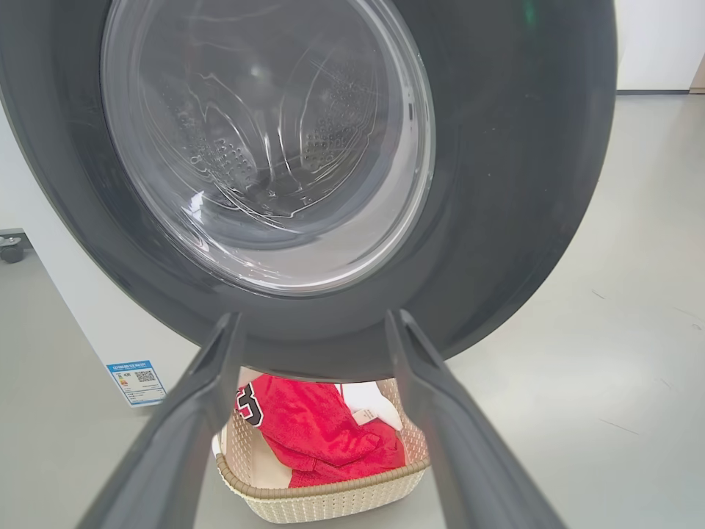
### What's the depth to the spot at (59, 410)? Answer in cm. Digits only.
48

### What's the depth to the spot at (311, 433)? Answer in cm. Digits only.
43

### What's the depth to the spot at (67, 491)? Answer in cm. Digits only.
40

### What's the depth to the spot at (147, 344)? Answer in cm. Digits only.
49

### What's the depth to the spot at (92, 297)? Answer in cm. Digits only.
43

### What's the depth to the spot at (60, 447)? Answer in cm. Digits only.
44

